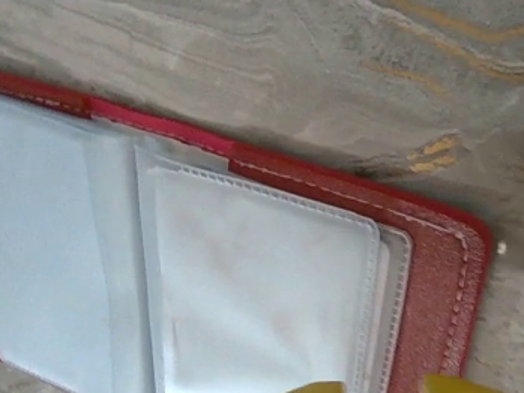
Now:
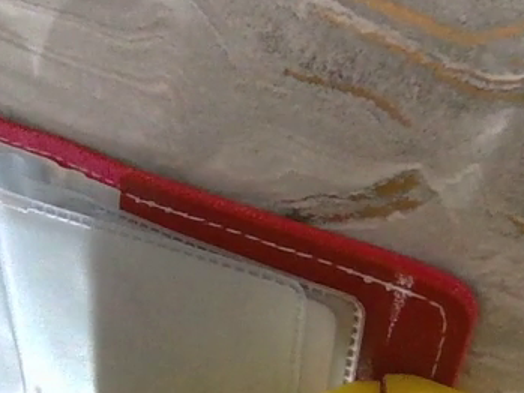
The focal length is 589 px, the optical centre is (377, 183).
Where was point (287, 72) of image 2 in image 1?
[361, 64]
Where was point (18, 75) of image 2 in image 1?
[156, 70]
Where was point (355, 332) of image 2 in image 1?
[404, 261]
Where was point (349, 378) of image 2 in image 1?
[399, 300]
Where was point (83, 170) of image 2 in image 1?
[200, 145]
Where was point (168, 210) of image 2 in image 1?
[264, 171]
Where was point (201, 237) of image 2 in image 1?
[292, 189]
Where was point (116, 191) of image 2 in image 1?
[225, 159]
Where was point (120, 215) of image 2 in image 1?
[229, 174]
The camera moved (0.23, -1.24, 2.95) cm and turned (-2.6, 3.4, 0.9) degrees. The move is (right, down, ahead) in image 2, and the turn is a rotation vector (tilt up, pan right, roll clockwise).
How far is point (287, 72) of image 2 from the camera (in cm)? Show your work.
Match in image 1: (361, 64)
Lens distortion: small
With the camera's turn undone = (361, 64) rotated by (2.6, -3.4, -0.9) degrees = (323, 36)
Shift in x = 323 - 287 = 36 px
Pixels from centre = 323 - 377 = -54 px
Depth = (focal length * move right - pixels from centre * move ahead) / shift = (589 * 0.23 - (-54) * 2.95) / 36 = (135.47 - (-159.3)) / 36 = 294.77 / 36 = 8.2 cm
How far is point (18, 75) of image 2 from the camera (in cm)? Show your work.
Match in image 1: (156, 70)
Lens distortion: small
With the camera's turn undone = (156, 70) rotated by (2.6, -3.4, -0.9) degrees = (111, 43)
Shift in x = 111 - 18 = 93 px
Pixels from centre = 111 - 377 = -266 px
Depth = (focal length * move right - pixels from centre * move ahead) / shift = (589 * 0.23 - (-266) * 2.95) / 93 = (135.47 - (-784.7)) / 93 = 920.17 / 93 = 9.9 cm
